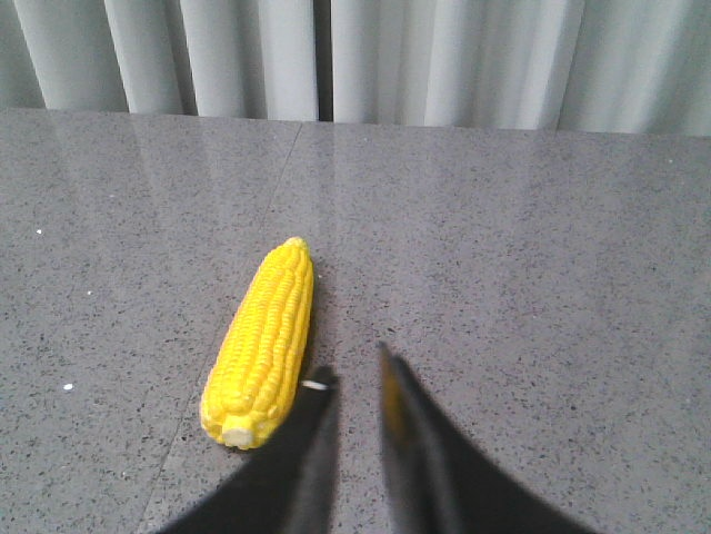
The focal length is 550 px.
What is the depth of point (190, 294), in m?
0.421
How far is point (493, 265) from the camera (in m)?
0.453
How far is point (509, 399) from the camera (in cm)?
34.2
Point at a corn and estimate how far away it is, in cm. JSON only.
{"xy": [250, 388], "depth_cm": 29.0}
